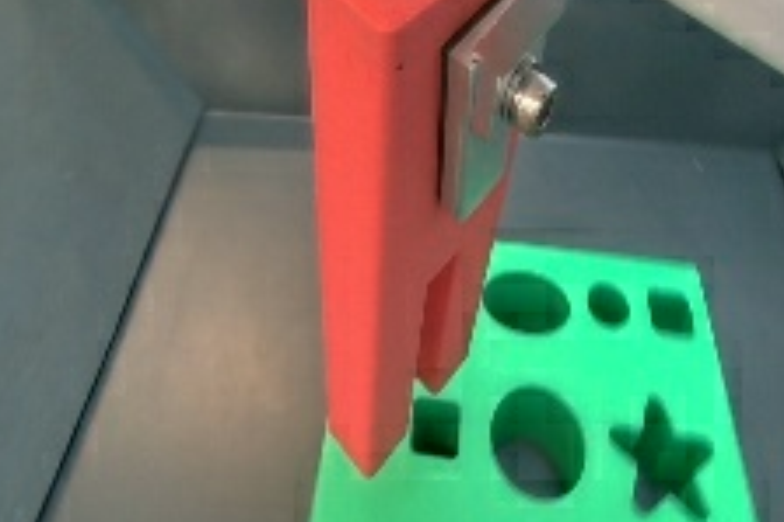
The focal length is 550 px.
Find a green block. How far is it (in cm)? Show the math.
Location: (575, 495)
Opposite edges: (320, 474), (743, 474)
Size in the image = 743 - 320 = 423 px
Physical size: about 22.7 cm
Distance = focal length * physical size / size in the image = 550 * 22.7 / 423 = 29.5 cm
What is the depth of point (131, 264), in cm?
41.7
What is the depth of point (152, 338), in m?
0.392
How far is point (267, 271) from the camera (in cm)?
42.3
